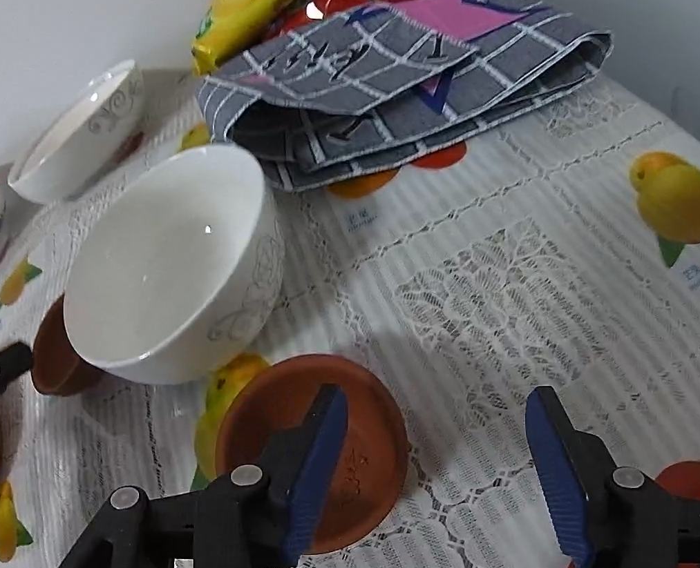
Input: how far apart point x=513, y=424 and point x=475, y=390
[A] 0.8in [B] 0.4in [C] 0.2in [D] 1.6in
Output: A
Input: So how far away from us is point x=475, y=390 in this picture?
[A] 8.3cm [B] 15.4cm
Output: B
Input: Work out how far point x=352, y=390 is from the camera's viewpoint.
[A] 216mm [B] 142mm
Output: B
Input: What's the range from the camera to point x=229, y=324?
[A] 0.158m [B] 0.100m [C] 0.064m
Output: A
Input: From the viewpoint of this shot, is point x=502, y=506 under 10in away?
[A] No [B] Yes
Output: B
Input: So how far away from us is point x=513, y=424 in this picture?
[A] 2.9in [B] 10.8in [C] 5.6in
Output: C
